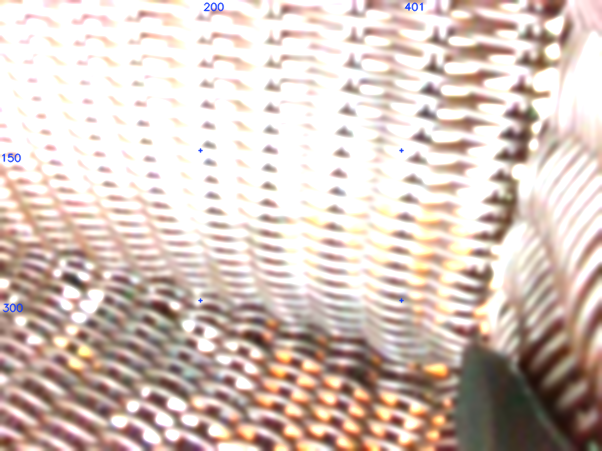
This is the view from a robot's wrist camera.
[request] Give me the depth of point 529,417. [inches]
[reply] Roughly 3.7 in from the viewpoint.
